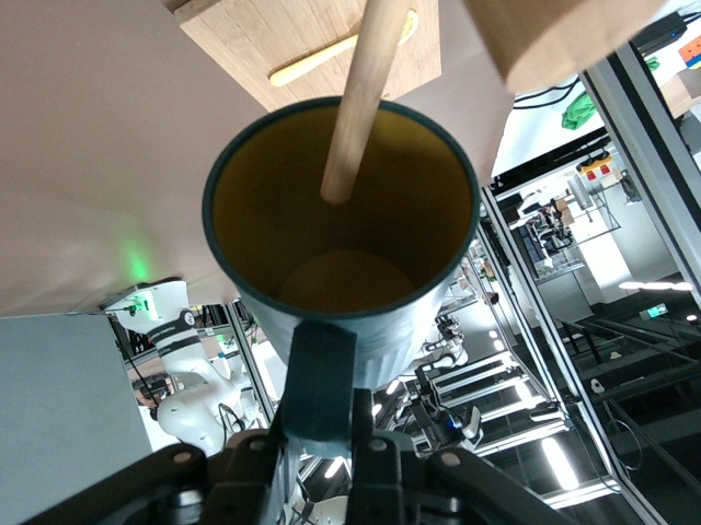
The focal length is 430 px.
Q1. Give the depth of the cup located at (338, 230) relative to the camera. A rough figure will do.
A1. It's about 0.20 metres away.

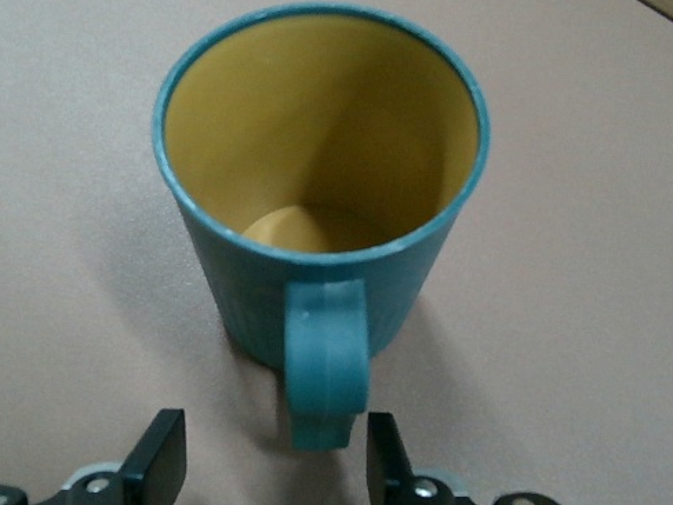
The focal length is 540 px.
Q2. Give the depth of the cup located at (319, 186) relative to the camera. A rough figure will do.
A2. It's about 0.22 metres away.

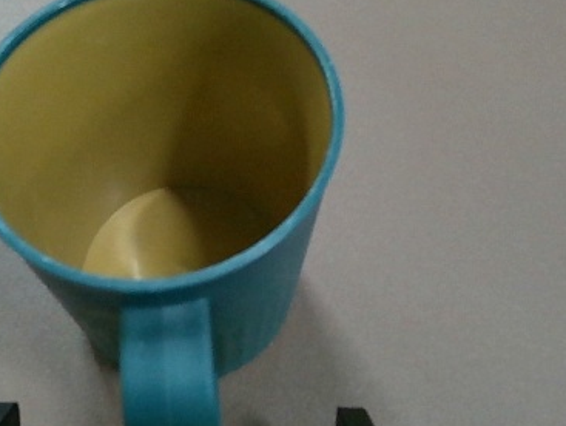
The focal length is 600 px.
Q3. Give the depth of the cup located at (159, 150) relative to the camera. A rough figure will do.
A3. It's about 0.20 metres away.

